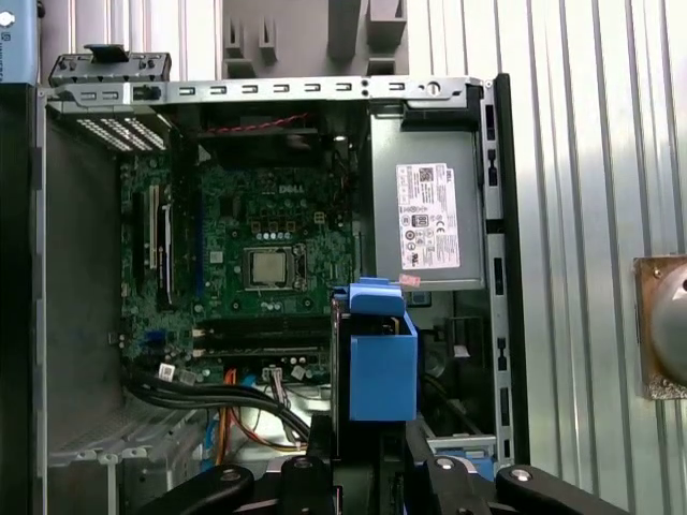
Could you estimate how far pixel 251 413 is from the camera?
0.45 m

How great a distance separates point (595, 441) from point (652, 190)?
291 millimetres

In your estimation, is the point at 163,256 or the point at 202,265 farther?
the point at 202,265

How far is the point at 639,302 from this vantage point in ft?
1.54

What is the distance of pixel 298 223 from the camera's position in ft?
1.47

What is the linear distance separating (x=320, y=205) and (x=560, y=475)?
395mm

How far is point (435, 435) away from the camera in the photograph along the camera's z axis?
0.32m

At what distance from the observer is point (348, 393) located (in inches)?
5.13

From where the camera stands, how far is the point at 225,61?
42.6cm

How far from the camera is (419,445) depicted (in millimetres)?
123

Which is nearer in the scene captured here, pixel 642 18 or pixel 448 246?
pixel 448 246

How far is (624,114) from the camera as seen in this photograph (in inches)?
19.06

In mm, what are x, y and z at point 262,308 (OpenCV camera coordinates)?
(-85, 47, 442)

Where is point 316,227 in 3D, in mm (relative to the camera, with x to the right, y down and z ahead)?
(-29, -37, 447)

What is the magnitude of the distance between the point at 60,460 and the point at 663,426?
1.921ft

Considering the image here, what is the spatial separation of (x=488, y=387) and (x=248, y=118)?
26.7cm

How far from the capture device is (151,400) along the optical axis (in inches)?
14.45

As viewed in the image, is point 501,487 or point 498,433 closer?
point 501,487

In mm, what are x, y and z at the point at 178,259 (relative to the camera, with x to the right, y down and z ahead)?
(-150, -3, 384)

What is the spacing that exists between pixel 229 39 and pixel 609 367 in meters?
0.55

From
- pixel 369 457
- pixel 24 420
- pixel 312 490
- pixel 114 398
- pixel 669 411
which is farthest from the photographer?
pixel 669 411

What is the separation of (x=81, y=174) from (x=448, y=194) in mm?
322

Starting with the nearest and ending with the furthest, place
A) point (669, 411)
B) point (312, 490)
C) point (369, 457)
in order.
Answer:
point (312, 490), point (369, 457), point (669, 411)
